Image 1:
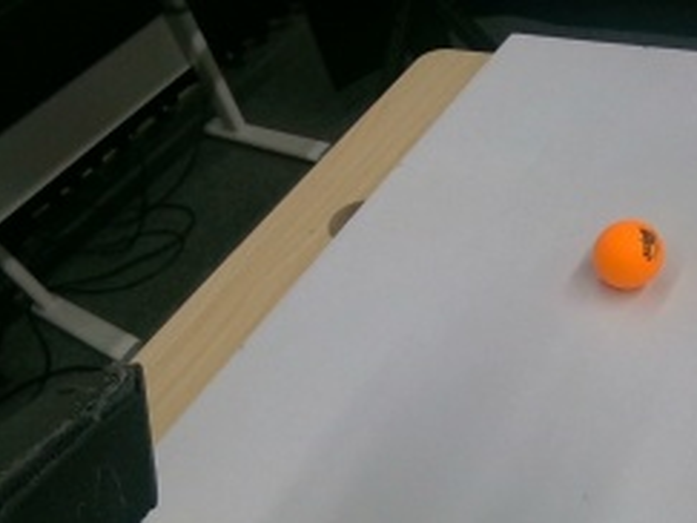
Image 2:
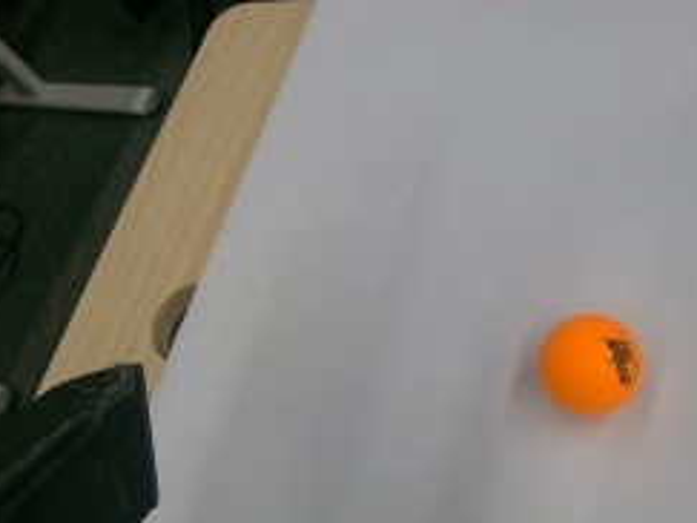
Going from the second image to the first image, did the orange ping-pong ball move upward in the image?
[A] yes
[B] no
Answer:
A
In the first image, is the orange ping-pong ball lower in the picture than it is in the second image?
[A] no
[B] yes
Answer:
A
